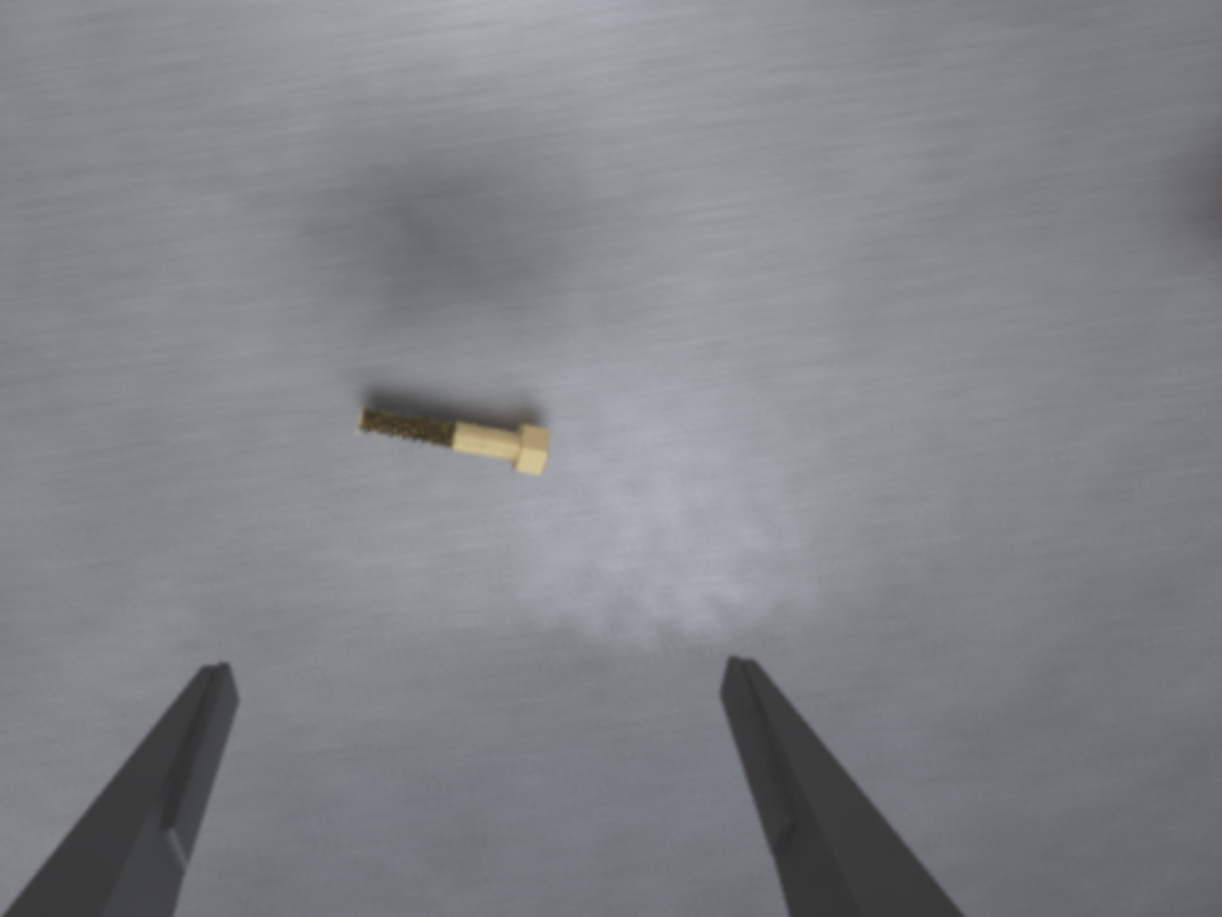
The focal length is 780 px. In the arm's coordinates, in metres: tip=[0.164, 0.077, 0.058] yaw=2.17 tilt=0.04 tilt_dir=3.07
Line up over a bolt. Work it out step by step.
Bolt: at (464, 438)
Going straight down, the gripper lands at: (471, 448)
Error right in the image ≈ -0.002 m
Error up in the image ≈ 0.003 m
Image right, in the arm's axes = (cos(yaw), sin(yaw)) = (cos(2.17), sin(2.17)) = (-0.564, 0.826)
Image up, in the arm's axes = (-sin(yaw), cos(yaw)) = (-0.826, -0.564)
Move = error right × image right + error up × image up = -0.002 × (-0.564, 0.826) + 0.003 × (-0.826, -0.564) = (-0.001, -0.003) m
Target = tip + move = (0.164, 0.077) + (-0.001, -0.003) = (0.163, 0.074) m
Distance to move = √((-0.001)² + (-0.003)²) = 0.003 m
Lined up to begin with (within 0.02 m)? 0.003 < 0.02, so yes
